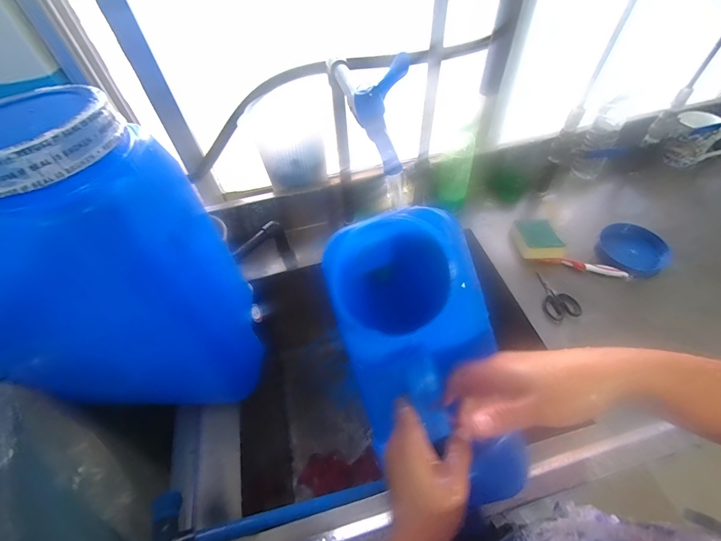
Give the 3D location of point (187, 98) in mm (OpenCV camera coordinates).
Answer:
(-333, -331, 635)

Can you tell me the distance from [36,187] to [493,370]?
36.1 centimetres

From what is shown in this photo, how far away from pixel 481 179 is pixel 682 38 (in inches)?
35.73

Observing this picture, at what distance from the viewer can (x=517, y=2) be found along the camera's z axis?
0.62 metres

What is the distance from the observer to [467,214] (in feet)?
2.53

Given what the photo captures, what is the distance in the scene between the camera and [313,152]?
0.67m

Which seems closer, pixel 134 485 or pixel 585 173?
pixel 134 485

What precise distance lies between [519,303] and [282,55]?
65.8cm

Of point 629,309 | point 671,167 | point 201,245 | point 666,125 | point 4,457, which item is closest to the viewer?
point 201,245

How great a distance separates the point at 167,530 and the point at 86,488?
213 mm

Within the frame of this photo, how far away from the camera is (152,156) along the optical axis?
0.30 meters

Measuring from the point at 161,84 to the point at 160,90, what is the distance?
1.2 centimetres

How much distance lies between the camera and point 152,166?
0.965ft

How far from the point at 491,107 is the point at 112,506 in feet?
3.36

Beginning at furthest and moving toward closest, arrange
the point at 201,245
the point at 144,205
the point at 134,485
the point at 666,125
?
1. the point at 666,125
2. the point at 134,485
3. the point at 201,245
4. the point at 144,205

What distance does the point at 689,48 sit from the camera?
3.151 ft

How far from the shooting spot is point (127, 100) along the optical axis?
0.61m

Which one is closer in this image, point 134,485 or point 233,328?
point 233,328

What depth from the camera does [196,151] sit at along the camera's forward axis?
27.45 inches

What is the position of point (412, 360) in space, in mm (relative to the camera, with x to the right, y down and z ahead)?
(49, 86, 316)

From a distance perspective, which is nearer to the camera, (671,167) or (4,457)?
(4,457)

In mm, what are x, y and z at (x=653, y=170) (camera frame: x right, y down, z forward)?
(716, -243, 808)

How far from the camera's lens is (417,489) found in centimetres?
26.2
